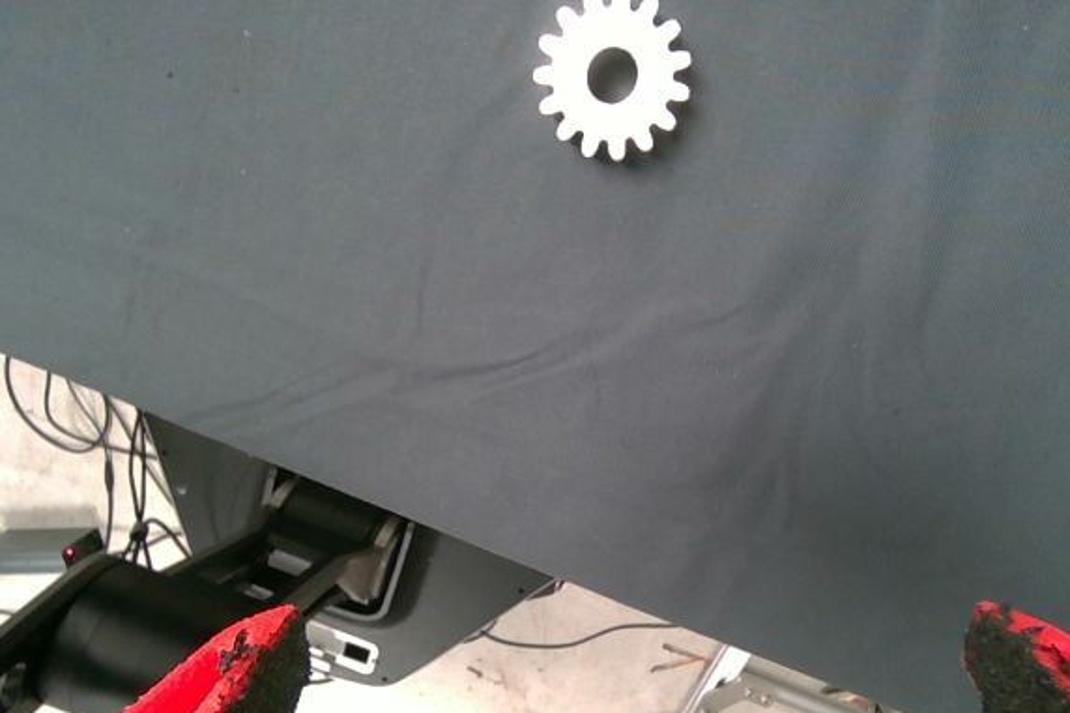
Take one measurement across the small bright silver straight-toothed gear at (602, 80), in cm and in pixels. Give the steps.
Physical size: about 4.5 cm
Endpoints: (535, 80), (676, 80)
Apparent size = 676 - 535 = 141 px
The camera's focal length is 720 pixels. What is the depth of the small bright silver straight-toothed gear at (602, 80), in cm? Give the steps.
Depth = focal length * physical size / apparent size = 720 * 4.5 / 141 = 23.0 cm
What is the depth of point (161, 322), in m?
0.29
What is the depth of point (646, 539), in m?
0.31
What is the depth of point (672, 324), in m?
0.28
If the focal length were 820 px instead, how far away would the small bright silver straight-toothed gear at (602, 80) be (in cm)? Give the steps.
Depth = focal length * physical size / apparent size = 820 * 4.5 / 141 = 26.2 cm
